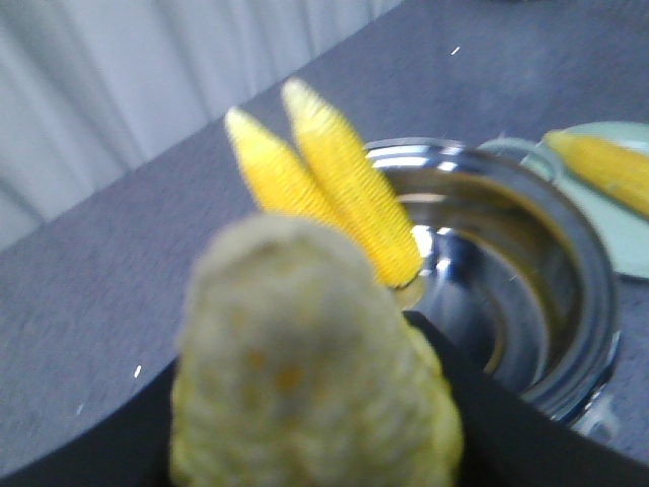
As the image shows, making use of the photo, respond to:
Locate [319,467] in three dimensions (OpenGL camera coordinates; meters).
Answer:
(0.001, -0.035, -0.073)

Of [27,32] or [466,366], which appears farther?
[27,32]

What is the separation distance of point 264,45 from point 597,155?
0.439 meters

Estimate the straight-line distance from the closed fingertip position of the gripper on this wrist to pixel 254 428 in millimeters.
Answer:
48

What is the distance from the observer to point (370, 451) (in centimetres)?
7.5

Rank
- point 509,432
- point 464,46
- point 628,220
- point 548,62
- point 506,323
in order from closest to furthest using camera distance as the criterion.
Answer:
point 509,432 < point 506,323 < point 628,220 < point 548,62 < point 464,46

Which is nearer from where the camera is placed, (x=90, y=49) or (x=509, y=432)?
(x=509, y=432)

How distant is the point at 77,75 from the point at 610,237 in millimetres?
569

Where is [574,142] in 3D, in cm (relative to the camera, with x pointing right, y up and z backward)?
(25.7, 7.9, -50.1)

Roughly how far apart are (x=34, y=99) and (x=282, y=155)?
13.38 inches

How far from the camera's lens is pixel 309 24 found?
2.423ft

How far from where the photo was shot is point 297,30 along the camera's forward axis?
73.7 centimetres

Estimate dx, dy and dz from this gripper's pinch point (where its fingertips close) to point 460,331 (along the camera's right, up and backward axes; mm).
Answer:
(120, -59, -291)

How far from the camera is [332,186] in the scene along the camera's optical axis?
1.190ft

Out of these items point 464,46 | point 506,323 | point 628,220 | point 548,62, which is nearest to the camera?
point 506,323

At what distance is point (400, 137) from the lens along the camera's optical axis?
615 mm

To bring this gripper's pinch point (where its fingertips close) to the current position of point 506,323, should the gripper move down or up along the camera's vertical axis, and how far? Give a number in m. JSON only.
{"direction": "down", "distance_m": 0.048}

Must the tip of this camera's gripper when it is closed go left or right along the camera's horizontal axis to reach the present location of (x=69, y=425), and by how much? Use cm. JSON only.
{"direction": "left", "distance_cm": 21.3}

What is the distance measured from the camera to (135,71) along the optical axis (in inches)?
23.08

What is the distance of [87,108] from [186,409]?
1.905 ft

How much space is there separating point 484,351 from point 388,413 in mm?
346

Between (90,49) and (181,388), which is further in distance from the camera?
(90,49)

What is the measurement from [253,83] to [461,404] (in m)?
0.690

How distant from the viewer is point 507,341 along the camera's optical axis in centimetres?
38.3

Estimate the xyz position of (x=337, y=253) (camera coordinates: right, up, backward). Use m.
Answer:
(0.003, -0.005, -0.073)

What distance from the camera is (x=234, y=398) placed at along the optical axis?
7.3 centimetres

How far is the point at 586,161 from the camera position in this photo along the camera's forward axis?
490mm
